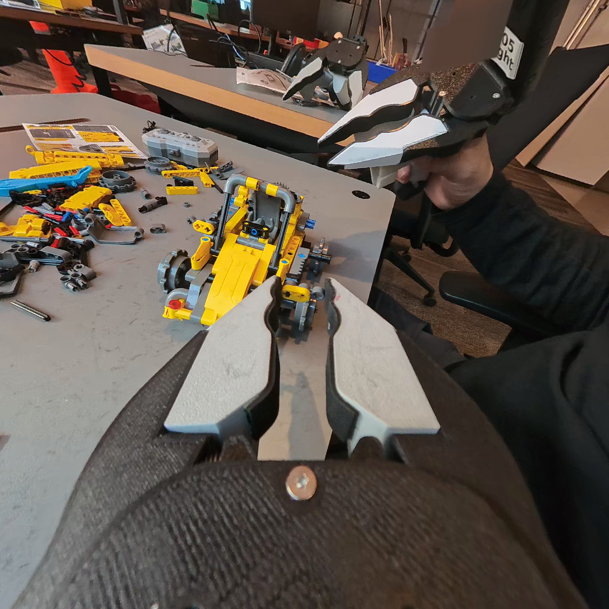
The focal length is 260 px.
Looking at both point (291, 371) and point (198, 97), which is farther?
point (198, 97)

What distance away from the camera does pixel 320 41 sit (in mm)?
2418

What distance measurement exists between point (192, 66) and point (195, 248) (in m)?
0.661

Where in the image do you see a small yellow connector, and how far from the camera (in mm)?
[296,292], 138 mm

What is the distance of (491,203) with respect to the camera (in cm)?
28.5

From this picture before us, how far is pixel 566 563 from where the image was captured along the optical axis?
113mm

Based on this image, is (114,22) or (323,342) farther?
(114,22)

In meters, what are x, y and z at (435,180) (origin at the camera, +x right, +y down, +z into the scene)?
(0.147, -0.139, 0.288)

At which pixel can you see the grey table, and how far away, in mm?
(82, 362), 170 mm

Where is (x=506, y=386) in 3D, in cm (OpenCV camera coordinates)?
(15.5, 6.3, 19.6)

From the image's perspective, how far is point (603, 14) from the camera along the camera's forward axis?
3829 millimetres

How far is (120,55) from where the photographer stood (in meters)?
0.551

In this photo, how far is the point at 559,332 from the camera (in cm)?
32.6

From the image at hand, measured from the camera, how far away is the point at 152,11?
3184 mm

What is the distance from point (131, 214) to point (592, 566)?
429mm

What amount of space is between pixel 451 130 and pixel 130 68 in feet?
2.304

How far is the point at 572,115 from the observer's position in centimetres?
384.0

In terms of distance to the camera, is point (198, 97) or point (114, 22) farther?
point (114, 22)

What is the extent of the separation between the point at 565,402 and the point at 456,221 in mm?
226
